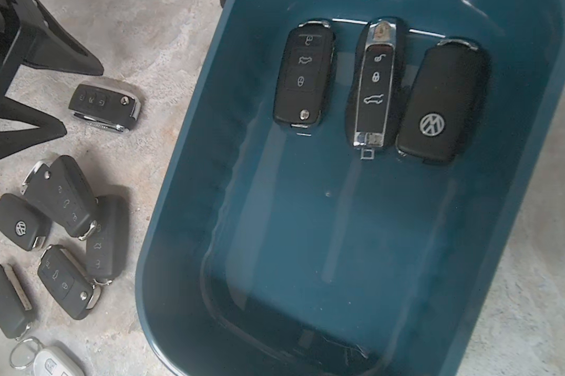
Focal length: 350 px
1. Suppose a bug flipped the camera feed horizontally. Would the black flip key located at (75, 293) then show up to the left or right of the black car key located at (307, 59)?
right
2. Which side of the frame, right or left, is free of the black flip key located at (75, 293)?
right
